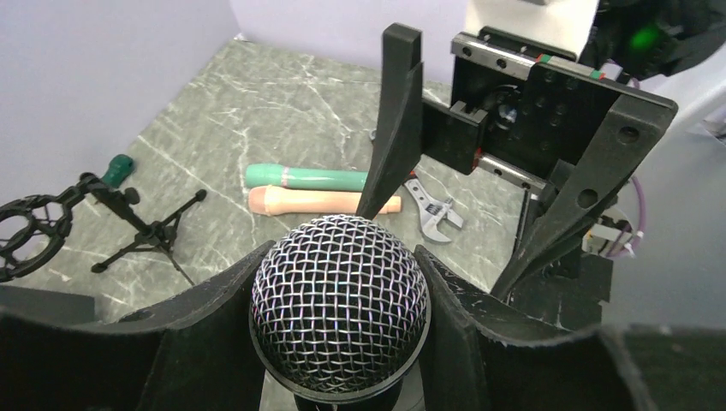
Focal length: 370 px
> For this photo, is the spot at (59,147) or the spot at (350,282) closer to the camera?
The spot at (350,282).
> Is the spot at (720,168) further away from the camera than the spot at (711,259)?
Yes.
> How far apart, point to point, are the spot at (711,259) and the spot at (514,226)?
Approximately 26.7cm.
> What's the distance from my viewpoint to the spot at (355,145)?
Approximately 66.2cm.
